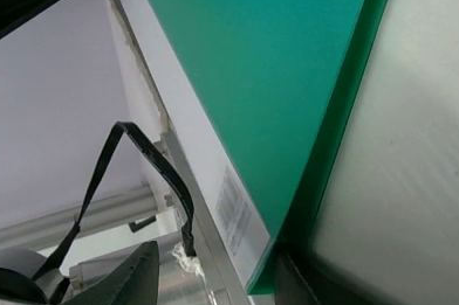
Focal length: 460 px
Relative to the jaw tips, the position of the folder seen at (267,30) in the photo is higher.
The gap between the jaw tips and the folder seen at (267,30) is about 0.074 m.
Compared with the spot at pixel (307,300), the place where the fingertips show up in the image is higher.
